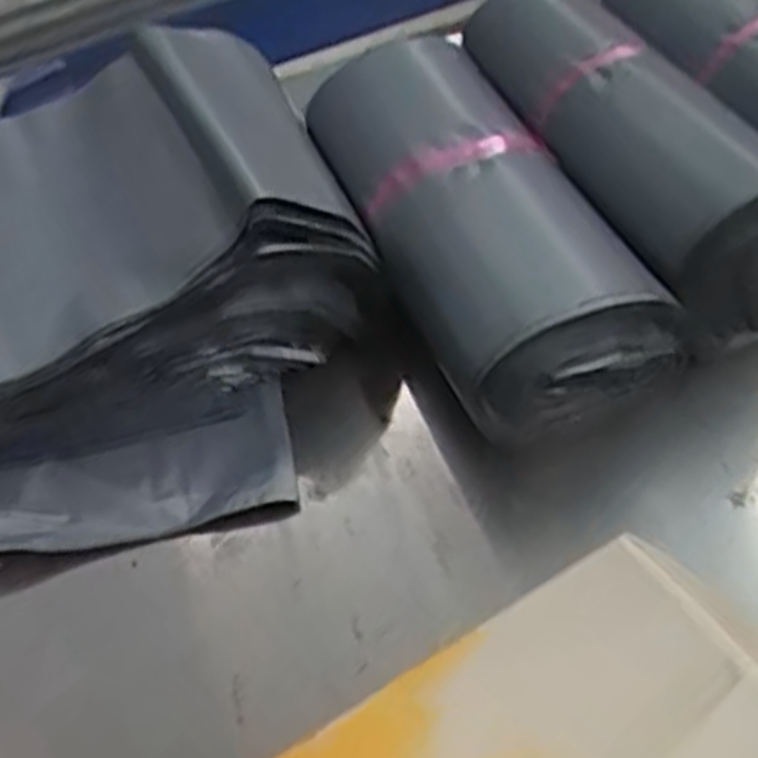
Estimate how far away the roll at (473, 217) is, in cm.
52.0
